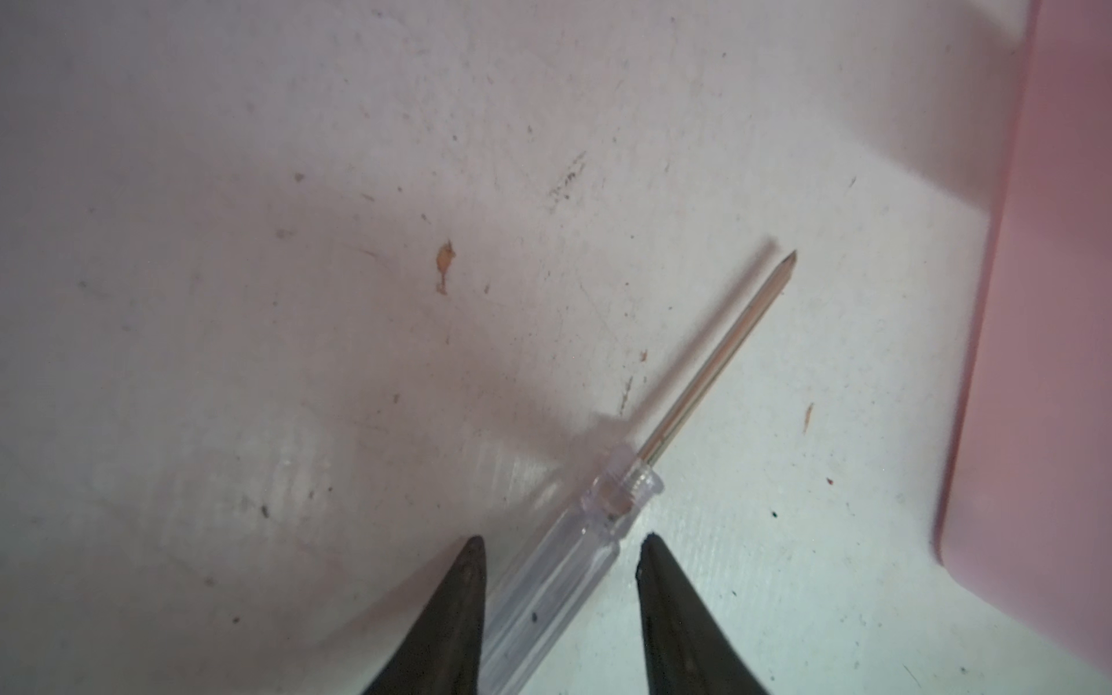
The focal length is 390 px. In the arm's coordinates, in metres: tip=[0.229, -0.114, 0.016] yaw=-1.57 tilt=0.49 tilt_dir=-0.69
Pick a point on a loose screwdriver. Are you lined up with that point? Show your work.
Loose screwdriver: at (607, 500)
Going straight down, the gripper lands at: (544, 542)
Gap right in the picture ≈ 0.018 m
Gap up in the picture ≈ 0.009 m
Picture right, in the arm's axes = (cos(yaw), sin(yaw)) = (cos(-1.57), sin(-1.57)) = (0.001, -1.000)
Picture up, in the arm's axes = (-sin(yaw), cos(yaw)) = (1.000, 0.001)
Move = gap right × picture right + gap up × picture up = 0.018 × (0.001, -1.000) + 0.009 × (1.000, 0.001) = (0.009, -0.018) m
Target = tip + move = (0.229, -0.114) + (0.009, -0.018) = (0.238, -0.132) m
Length of the move = √(0.009² + (-0.018)²) = 0.02012 m
Lined up (within 0.02 m)? 0.02012 ≥ 0.02, so no
